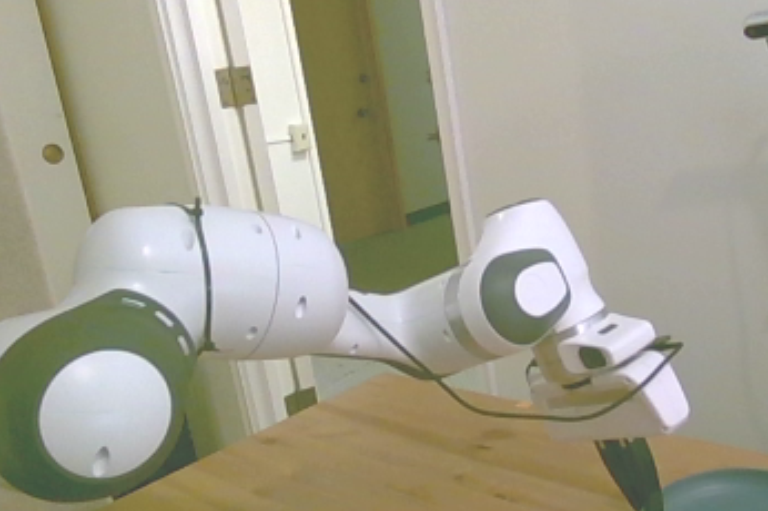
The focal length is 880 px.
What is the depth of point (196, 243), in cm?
55.8
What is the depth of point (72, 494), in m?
0.45
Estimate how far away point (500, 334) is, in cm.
76.7
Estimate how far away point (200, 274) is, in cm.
55.5
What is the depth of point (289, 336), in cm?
61.2
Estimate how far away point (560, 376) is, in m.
0.86
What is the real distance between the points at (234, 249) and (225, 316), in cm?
4.4
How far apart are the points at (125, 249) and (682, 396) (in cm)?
50.2
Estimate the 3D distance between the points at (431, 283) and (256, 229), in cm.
25.7
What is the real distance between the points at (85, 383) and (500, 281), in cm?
38.1
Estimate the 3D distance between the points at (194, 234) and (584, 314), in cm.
40.1
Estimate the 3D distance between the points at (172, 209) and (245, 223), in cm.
4.7
